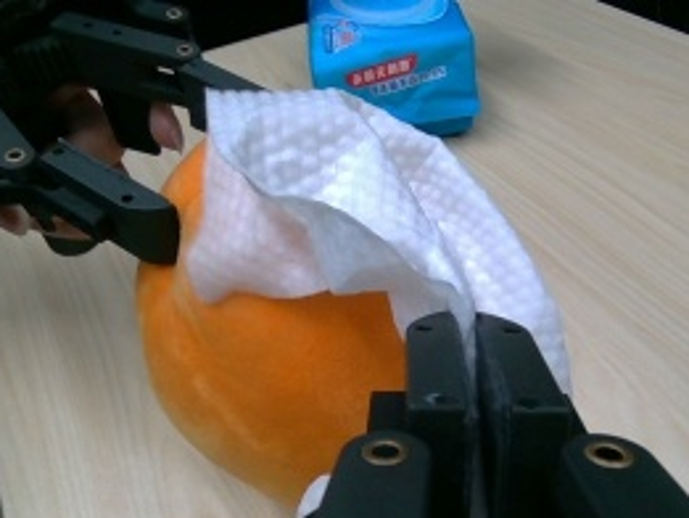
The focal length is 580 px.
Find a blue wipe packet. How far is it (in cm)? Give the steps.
Pixel: (392, 54)
Edges: (312, 67), (473, 67)
Span in the image = 473 − 312 = 161 px
Real span ≈ 10.6 cm
Distance from the camera = focal length × real span / span in the image = 580 × 10.6 / 161 = 38.2 cm
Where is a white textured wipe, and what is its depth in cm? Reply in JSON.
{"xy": [349, 210], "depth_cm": 10.0}
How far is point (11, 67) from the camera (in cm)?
18.4
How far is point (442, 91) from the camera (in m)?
0.384
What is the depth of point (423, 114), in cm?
39.0
